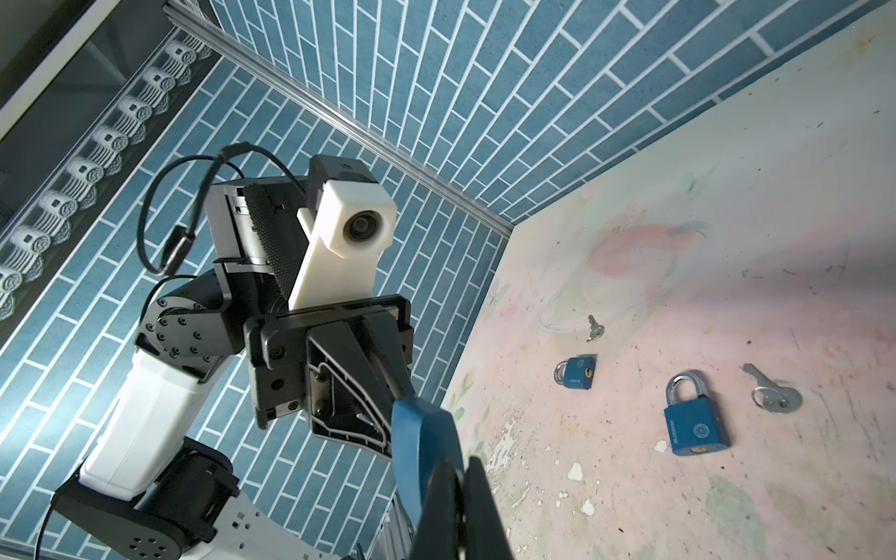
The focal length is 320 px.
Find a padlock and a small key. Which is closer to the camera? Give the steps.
Padlock: pixel (698, 434), depth ≈ 24.2 cm
Small key: pixel (782, 399), depth ≈ 21.7 cm
Depths: 21.7 < 24.2
Closer: small key
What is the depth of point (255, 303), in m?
0.230
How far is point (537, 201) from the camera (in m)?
0.782
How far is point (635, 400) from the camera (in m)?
0.318
